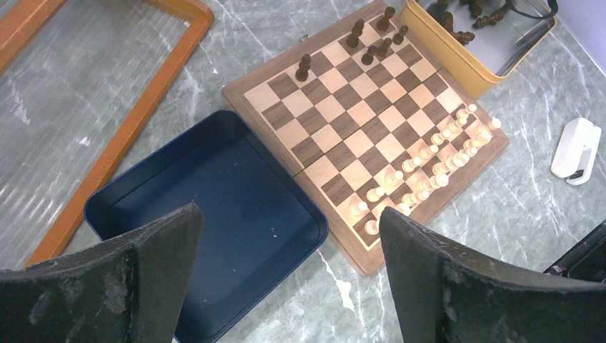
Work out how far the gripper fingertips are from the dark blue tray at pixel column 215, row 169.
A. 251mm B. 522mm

A.

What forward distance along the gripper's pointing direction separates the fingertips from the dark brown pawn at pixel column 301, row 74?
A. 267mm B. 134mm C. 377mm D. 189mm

A.

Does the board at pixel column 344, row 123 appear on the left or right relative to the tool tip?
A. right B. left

A.

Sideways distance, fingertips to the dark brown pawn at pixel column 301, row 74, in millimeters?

3mm right

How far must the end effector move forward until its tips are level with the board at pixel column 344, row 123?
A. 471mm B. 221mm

B.

